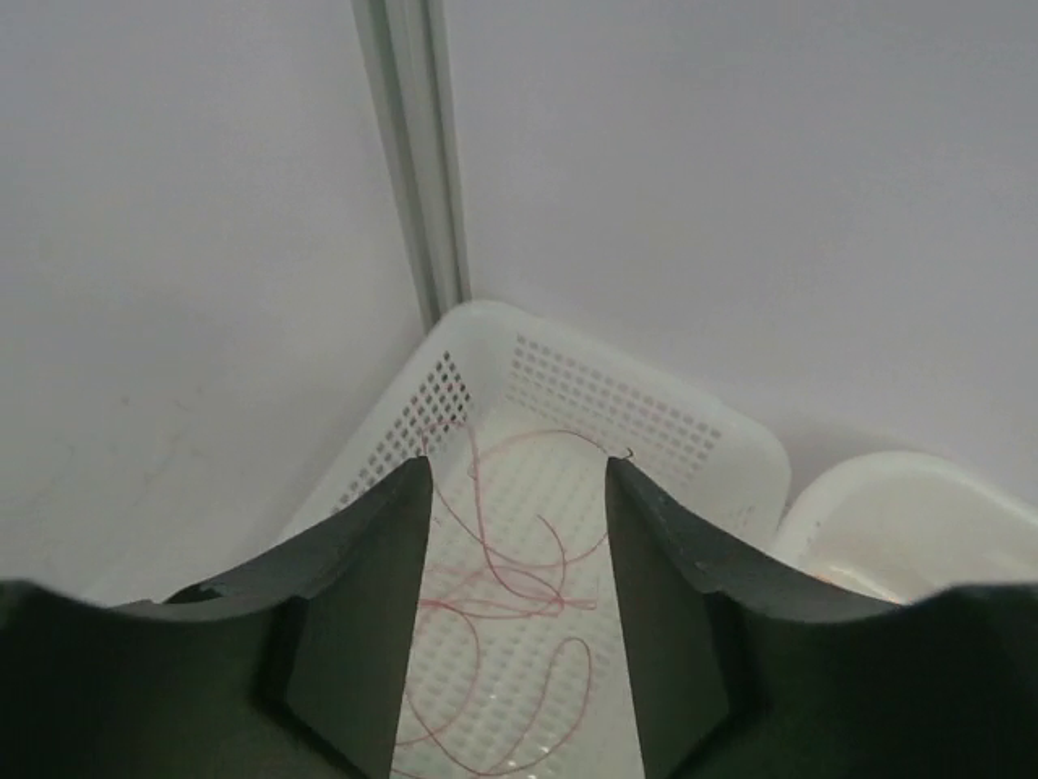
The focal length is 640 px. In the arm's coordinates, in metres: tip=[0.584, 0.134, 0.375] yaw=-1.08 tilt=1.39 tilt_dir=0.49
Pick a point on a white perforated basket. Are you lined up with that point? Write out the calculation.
White perforated basket: at (503, 372)
Going straight down, the gripper lands at: (499, 662)
Error right in the picture ~ 0.003 m
Error up in the picture ~ 0.218 m
Picture right, in the arm's axes = (cos(yaw), sin(yaw)) = (cos(-1.08), sin(-1.08)) = (0.471, -0.882)
Picture up, in the arm's axes = (-sin(yaw), cos(yaw)) = (0.882, 0.471)
Move = error right * picture right + error up * picture up = 0.003 * (0.471, -0.882) + 0.218 * (0.882, 0.471) = (0.194, 0.100) m
Goal = tip + move = (0.584, 0.134) + (0.194, 0.100) = (0.778, 0.234) m
Length of the move = sqrt(0.194**2 + 0.100**2) = 0.218 m
Lined up (within 0.02 m)? 0.218 >= 0.02, so no
